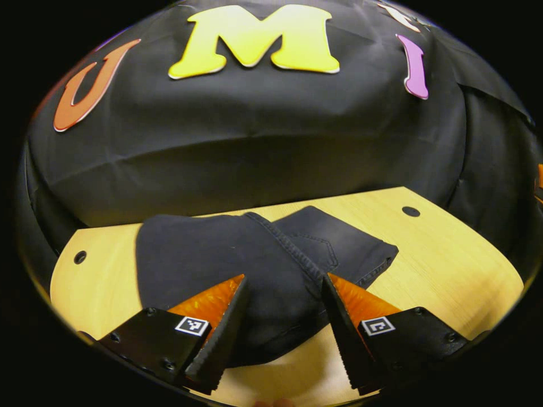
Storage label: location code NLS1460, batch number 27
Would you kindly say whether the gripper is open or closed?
It is open.

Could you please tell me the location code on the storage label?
NLS1460

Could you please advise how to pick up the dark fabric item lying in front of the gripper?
Pinch a fold or edge and lift slowly.

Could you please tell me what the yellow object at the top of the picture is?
It is a large yellow letter M.

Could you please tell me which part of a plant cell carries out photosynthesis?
The chloroplast.

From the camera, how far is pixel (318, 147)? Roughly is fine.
Around 34 centimeters.

